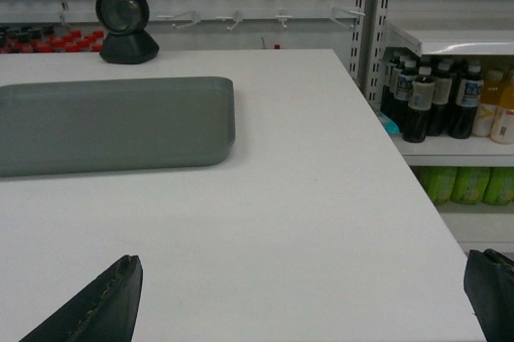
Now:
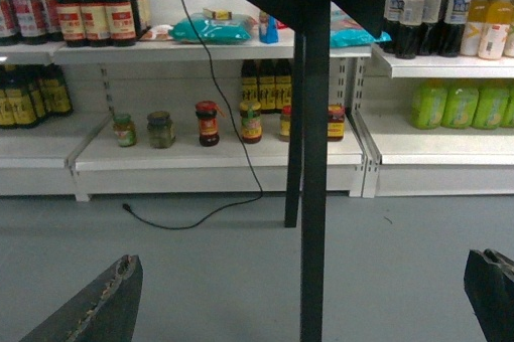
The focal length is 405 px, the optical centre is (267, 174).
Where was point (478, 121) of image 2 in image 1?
[489, 197]
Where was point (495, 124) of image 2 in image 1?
[507, 200]
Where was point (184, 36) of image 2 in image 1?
hidden
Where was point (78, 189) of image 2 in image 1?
hidden
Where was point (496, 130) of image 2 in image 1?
[508, 206]
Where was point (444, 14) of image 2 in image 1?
[455, 95]
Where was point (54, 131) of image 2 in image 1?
hidden
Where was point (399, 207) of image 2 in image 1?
hidden
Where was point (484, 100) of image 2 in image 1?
[496, 178]
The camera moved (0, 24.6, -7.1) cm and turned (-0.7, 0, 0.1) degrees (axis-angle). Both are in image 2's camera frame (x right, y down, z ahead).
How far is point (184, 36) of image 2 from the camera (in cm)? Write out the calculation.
Match in image 1: hidden, so can't triangulate
Depth: about 113.1 cm
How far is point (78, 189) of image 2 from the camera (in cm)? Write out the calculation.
Match in image 1: hidden, so can't triangulate
Depth: about 131.3 cm
